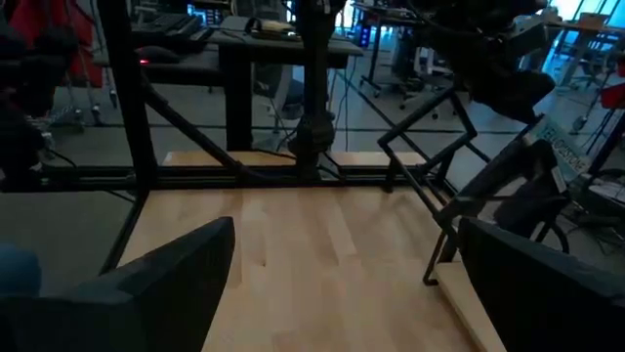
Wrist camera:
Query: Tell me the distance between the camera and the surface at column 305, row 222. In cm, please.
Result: 69.7 centimetres
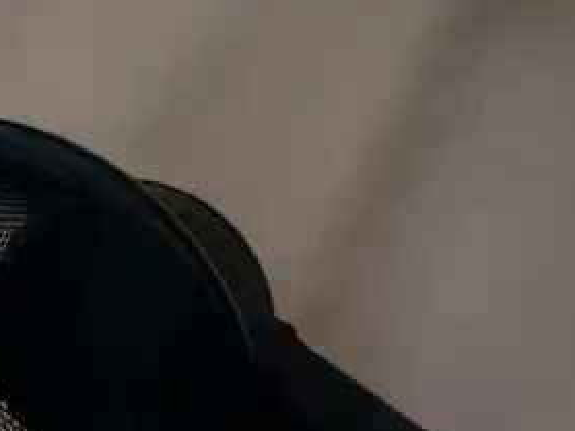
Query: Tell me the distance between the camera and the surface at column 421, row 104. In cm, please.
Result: 33.0 centimetres
